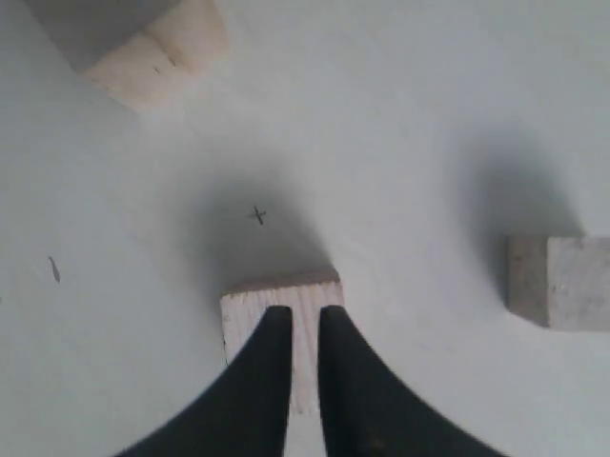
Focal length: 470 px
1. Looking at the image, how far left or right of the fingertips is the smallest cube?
Right by 0.104 metres.
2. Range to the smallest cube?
0.191 metres.
